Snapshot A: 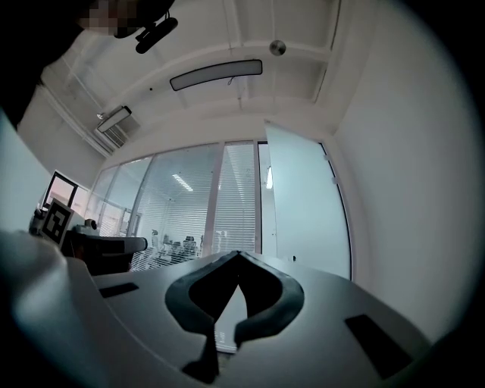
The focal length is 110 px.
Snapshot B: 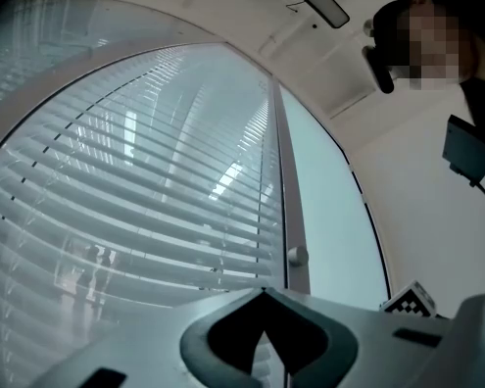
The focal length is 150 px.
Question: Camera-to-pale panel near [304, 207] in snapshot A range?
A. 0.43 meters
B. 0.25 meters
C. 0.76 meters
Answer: C.

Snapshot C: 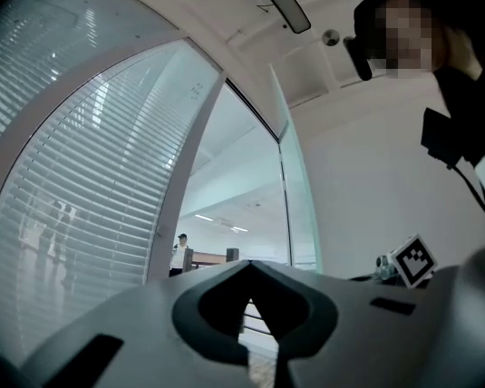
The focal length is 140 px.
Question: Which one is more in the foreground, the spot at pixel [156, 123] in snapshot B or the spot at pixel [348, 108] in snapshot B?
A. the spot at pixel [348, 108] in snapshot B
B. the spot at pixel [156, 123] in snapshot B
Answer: B.

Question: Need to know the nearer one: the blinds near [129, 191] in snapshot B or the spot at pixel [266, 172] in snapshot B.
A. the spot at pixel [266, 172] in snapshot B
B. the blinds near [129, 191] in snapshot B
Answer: B.

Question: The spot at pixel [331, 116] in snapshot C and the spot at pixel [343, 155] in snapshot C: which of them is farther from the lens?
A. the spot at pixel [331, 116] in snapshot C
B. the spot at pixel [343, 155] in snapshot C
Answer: A.

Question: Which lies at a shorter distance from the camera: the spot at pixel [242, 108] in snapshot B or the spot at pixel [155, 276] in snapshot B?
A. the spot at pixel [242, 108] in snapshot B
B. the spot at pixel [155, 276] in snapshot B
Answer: B.

